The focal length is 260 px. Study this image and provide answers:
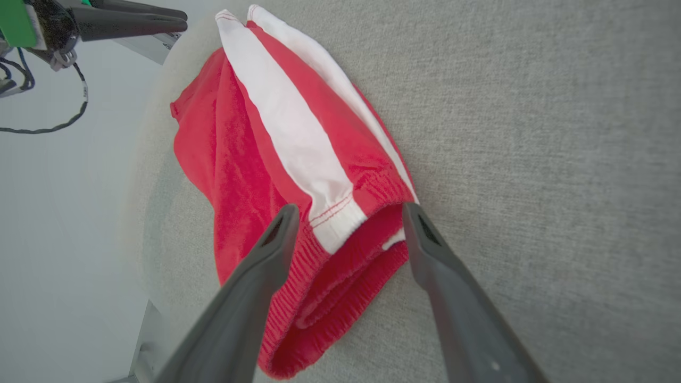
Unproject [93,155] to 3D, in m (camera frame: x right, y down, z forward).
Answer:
(-0.763, -0.111, 0.794)

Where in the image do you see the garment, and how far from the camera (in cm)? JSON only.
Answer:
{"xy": [277, 138], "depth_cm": 16.2}

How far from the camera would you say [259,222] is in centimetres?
18.0

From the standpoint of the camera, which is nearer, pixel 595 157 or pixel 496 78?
pixel 595 157

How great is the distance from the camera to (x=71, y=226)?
0.75m

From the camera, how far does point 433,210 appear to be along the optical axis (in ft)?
0.44

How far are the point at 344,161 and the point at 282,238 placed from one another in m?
0.05

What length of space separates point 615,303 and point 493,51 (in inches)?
4.79

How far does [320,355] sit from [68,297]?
3.407 feet

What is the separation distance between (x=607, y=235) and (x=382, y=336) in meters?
0.11

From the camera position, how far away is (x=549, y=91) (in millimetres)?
114

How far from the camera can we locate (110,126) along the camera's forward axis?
81.8 centimetres

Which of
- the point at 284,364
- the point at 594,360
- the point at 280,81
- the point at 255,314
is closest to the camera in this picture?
the point at 255,314

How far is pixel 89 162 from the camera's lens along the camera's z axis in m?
0.79

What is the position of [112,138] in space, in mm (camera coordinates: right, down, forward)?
(-728, -169, 826)

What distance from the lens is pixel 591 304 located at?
0.306 feet

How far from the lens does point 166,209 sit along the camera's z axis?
326 millimetres

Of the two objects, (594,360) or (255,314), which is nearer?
(255,314)
